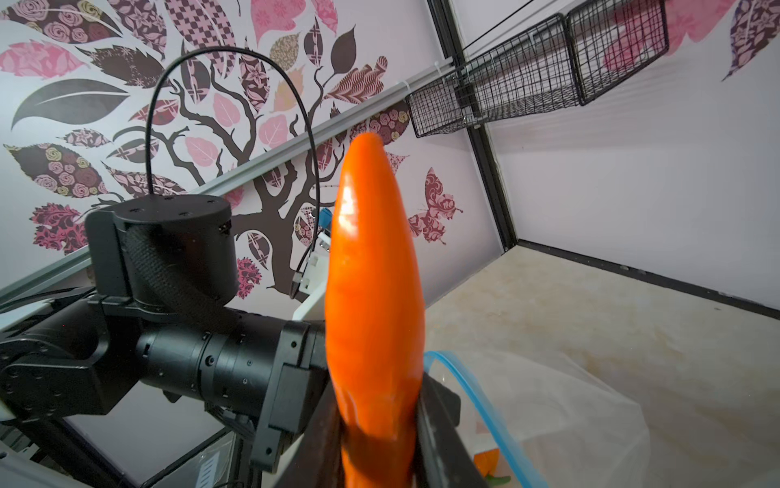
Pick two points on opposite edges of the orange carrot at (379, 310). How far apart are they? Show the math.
Real span ≈ 2.6 cm
Endpoints: (325, 310), (424, 310)
Span in pixels = 424 − 325 = 99 px
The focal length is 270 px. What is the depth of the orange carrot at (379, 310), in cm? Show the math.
Distance = focal length × real span / span in pixels = 270 × 2.6 / 99 = 7.1 cm
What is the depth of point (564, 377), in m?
0.386
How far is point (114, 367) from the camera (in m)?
0.162
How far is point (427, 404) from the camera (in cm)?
7.6
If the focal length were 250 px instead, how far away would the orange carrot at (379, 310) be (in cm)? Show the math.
Distance = focal length × real span / span in pixels = 250 × 2.6 / 99 = 6.6 cm
